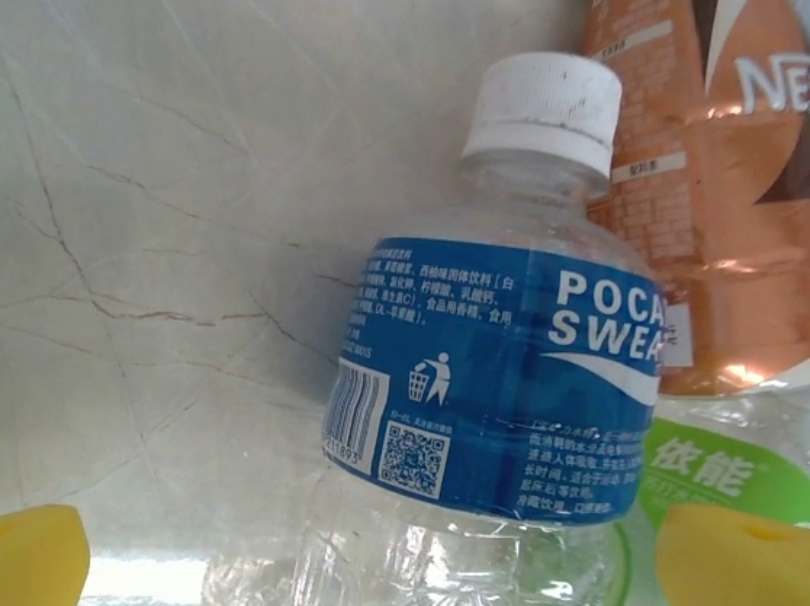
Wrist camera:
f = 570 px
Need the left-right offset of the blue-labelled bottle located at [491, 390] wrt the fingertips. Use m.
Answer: 0.020 m to the right or so.
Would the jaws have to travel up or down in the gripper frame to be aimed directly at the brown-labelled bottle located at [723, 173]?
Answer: The gripper should go up.
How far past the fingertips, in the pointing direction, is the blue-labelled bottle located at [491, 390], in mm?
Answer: 13 mm forward.
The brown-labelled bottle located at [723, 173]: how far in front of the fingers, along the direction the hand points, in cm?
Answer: Approximately 5.6 cm.
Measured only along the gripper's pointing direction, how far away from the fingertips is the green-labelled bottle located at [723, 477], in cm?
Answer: It's 5.3 cm.
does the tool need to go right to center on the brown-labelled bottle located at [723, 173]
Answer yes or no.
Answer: yes
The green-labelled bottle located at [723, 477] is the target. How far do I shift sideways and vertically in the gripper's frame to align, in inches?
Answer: You'd move 3.9 in to the right and 1.4 in down.
